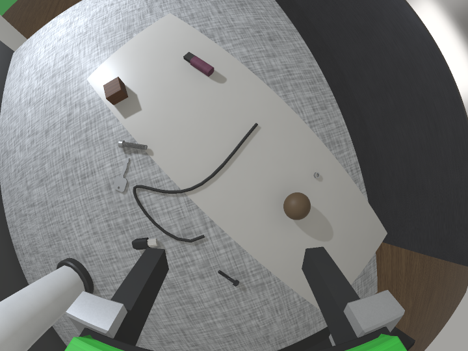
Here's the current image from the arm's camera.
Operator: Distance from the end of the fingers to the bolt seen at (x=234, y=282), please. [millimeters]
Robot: Approximately 216mm.
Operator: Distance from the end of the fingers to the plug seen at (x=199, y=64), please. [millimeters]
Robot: Approximately 300mm.
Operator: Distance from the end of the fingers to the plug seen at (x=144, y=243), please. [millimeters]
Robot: Approximately 218mm.
